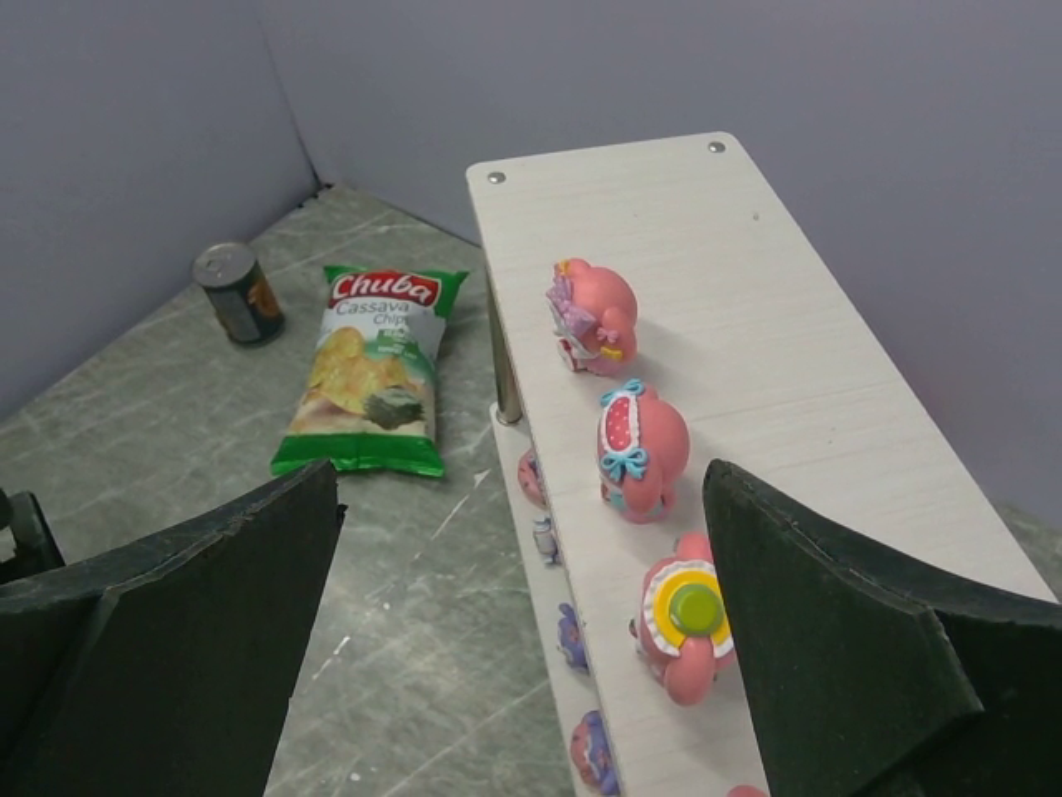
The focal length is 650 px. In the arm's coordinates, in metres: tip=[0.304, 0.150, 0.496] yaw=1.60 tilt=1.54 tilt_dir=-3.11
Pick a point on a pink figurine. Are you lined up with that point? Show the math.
Pink figurine: at (681, 630)
Spot straight below the gripper: (544, 779)
Offset right in the picture ≈ 0.050 m
Offset up in the picture ≈ -0.006 m (measured in the arm's xy plane; from this camera angle, the point appears above the landing spot)
Picture right, in the arm's axes = (cos(yaw), sin(yaw)) = (cos(1.60), sin(1.60)) = (-0.029, 1.000)
Picture up, in the arm's axes = (-sin(yaw), cos(yaw)) = (-1.000, -0.029)
Move = offset right × picture right + offset up × picture up = 0.050 × (-0.029, 1.000) + (-0.006) × (-1.000, -0.029) = (0.005, 0.050) m
New position = tip + move = (0.304, 0.150) + (0.005, 0.050) = (0.309, 0.200) m
Length of the move = √(0.005² + 0.050²) = 0.050 m
Lined up (within 0.02 m)? 0.050 ≥ 0.02, so no
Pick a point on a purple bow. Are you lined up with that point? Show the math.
Purple bow: at (576, 319)
Spot straight below the gripper: (544, 779)
Offset right in the picture ≈ 0.019 m
Offset up in the picture ≈ 0.134 m
Picture right, in the arm's axes = (cos(yaw), sin(yaw)) = (cos(1.60), sin(1.60)) = (-0.029, 1.000)
Picture up, in the arm's axes = (-sin(yaw), cos(yaw)) = (-1.000, -0.029)
Move = offset right × picture right + offset up × picture up = 0.019 × (-0.029, 1.000) + 0.134 × (-1.000, -0.029) = (-0.135, 0.015) m
New position = tip + move = (0.304, 0.150) + (-0.135, 0.015) = (0.169, 0.165) m
Length of the move = √((-0.135)² + 0.015²) = 0.136 m
Lined up (within 0.02 m)? 0.136 ≥ 0.02, so no
